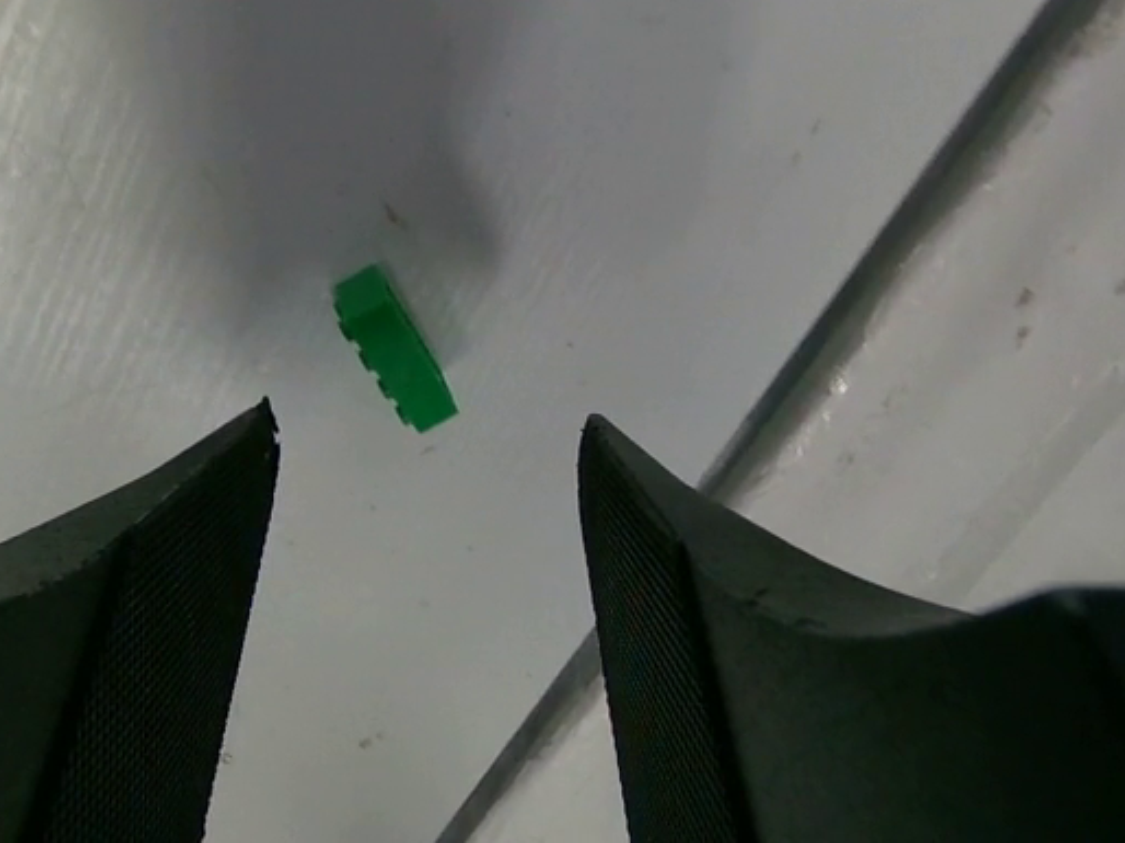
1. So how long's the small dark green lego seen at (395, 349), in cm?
roughly 3 centimeters
